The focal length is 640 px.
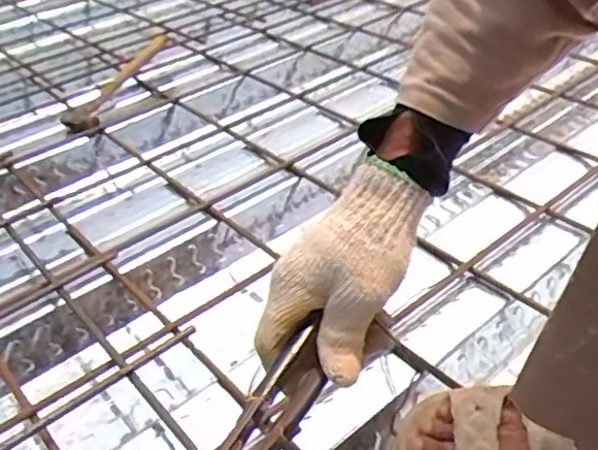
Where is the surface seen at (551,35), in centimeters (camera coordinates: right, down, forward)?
(15.8, -11.8, 39.8)

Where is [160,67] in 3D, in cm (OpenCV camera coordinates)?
(-26.6, -30.2, 122.1)

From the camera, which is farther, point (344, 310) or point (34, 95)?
point (34, 95)

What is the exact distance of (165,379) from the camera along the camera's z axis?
0.671 m

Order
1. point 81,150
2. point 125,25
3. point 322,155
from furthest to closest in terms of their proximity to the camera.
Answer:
point 125,25
point 81,150
point 322,155

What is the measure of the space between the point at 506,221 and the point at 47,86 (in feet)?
2.873

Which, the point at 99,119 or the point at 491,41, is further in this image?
the point at 99,119

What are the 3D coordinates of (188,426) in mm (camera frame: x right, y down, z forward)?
(-99, 179, 566)

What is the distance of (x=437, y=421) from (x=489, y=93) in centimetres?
25.0

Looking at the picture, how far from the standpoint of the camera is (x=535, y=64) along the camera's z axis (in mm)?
407

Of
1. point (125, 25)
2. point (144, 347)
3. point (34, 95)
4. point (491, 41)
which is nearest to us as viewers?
point (491, 41)

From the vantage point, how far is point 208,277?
0.792 metres

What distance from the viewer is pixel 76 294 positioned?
2.347 feet

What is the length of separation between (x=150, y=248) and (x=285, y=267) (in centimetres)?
40.4

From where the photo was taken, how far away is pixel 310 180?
0.880 meters

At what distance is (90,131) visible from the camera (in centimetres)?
103.1

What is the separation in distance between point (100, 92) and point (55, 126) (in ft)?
0.526

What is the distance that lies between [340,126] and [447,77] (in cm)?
57.9

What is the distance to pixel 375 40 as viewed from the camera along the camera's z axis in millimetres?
1392

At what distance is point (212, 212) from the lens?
815mm

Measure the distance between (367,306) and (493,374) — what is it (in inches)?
12.40

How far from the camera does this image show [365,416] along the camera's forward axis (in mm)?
566

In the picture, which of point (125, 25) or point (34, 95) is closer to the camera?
point (34, 95)
